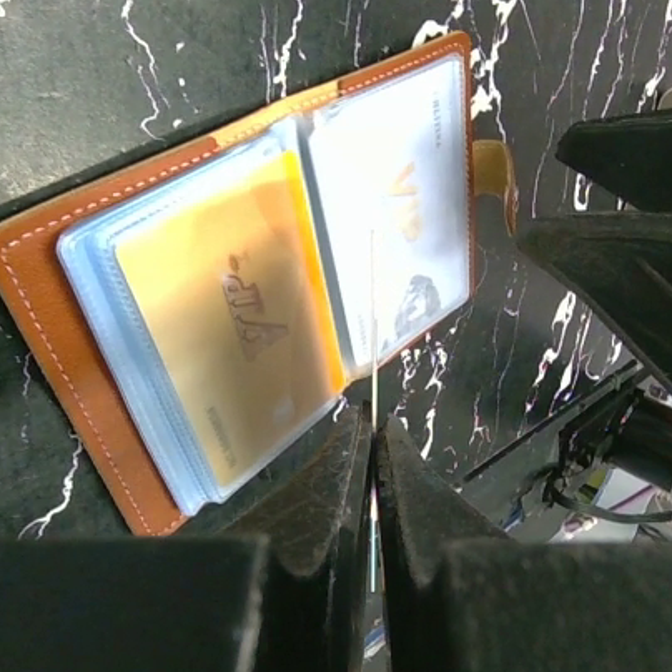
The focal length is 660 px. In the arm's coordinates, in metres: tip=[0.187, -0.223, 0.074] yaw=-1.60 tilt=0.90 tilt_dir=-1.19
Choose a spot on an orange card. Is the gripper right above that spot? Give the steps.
Orange card: pixel (233, 320)
Where the gripper would land: (236, 346)
Error right in the picture: about 0.000 m
Error up in the picture: about 0.008 m
Picture right, in the arm's axes = (cos(yaw), sin(yaw)) = (cos(-1.60), sin(-1.60)) = (-0.029, -1.000)
Picture up, in the arm's axes = (-sin(yaw), cos(yaw)) = (1.000, -0.029)
Move = error right * picture right + error up * picture up = 0.000 * (-0.029, -1.000) + 0.008 * (1.000, -0.029) = (0.008, 0.000) m
Target = tip + move = (0.187, -0.223) + (0.008, 0.000) = (0.195, -0.223) m
Distance to move = sqrt(0.008^2 + 0.000^2) = 0.008 m
Lined up (within 0.02 m)? 0.008 < 0.02, so yes
